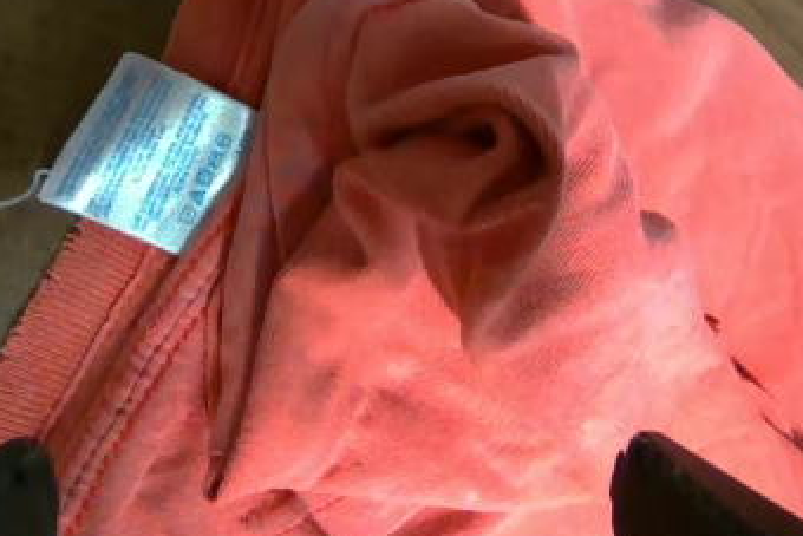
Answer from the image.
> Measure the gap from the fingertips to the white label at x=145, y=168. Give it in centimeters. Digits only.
7.0
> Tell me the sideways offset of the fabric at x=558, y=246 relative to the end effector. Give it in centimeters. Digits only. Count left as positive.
-4.1
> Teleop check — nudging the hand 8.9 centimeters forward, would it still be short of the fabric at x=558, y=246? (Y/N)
N
